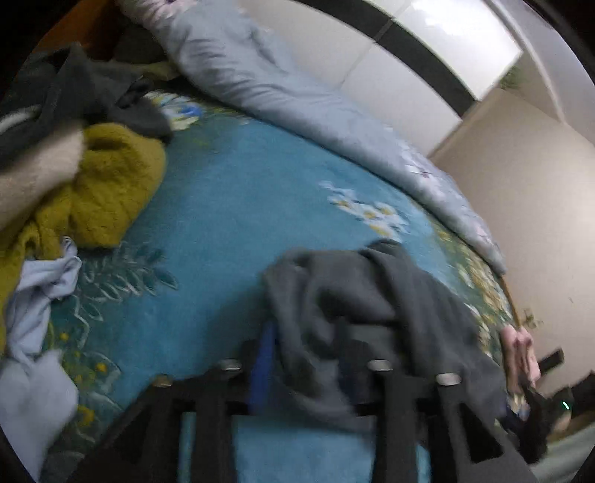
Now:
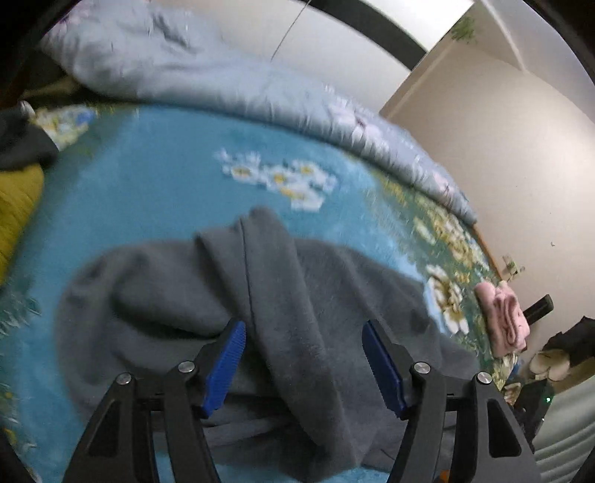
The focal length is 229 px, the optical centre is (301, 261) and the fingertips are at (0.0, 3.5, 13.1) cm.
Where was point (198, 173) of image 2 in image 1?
[313, 196]
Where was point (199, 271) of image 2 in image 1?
[373, 279]
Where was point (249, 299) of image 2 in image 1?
[408, 302]
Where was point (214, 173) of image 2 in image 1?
[323, 199]
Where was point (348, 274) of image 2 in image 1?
[442, 297]
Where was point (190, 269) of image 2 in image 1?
[368, 277]
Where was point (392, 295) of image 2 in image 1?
[461, 313]
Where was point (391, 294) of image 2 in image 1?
[460, 313]
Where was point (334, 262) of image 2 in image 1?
[434, 288]
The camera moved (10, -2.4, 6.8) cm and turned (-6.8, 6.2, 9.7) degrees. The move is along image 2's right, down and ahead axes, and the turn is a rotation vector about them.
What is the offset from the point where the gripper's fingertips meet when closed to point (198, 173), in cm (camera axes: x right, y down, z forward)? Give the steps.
In image 1: (313, 196)
Lens distortion: too large to triangulate
Estimated depth ≈ 27.1 cm
Right of the camera ≈ -13.9 cm
Down from the camera ≈ -11.8 cm
Offset = (right, down, depth) - fingertips = (-13.9, -11.8, 27.1) - (0.0, 3.5, 13.1) = (-13.9, -15.3, 14.0) cm
Between the fingers? no
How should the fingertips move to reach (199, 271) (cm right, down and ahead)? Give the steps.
In image 1: (373, 279)
Lens distortion: small
Without the rotation = (373, 279) rotated by (6.8, -6.2, -9.7) degrees = (346, 242)
Parallax in x = 346 - 199 = 147 px
Pixels from centre = 346 - 301 = 45 px
Depth = (focal length * move right - pixels from centre * move ahead) / parallax = (229 * 10 - 45 * 6.8) / 147 = (2290 - 306) / 147 = 1984 / 147 = 13.5 cm
Right of the camera ≈ -6.4 cm
Down from the camera ≈ 0.7 cm
Offset = (right, down, depth) - fingertips = (-6.4, 0.7, 13.5) - (0.0, 3.5, 13.1) = (-6.4, -2.8, 0.4) cm
Between the fingers? no
